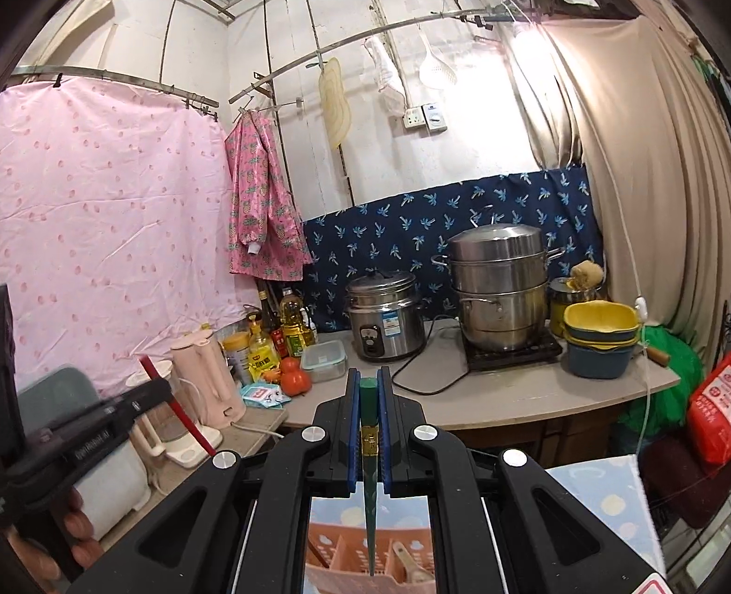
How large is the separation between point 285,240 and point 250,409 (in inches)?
25.80

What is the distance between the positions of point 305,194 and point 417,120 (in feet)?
1.965

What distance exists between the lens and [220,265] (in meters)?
1.045

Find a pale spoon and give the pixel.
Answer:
(410, 563)

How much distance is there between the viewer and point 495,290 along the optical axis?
2.214 feet

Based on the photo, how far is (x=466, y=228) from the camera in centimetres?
99.9

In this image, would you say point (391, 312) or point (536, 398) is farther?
point (391, 312)

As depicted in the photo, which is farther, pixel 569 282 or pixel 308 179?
pixel 308 179

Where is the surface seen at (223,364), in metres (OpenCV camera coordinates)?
(-0.353, 0.164, 0.640)

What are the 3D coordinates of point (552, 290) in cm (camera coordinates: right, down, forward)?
(59.8, -2.7, 78.4)

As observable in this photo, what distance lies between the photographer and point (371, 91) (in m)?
1.048

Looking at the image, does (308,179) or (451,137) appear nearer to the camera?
(451,137)

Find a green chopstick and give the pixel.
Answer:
[369,483]

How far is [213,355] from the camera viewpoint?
0.596 m

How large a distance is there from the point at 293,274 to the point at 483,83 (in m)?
1.174

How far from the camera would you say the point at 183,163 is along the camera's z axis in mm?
863

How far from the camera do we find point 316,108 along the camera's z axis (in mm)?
1126

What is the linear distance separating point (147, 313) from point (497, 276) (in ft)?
3.269

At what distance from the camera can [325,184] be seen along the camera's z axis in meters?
1.217
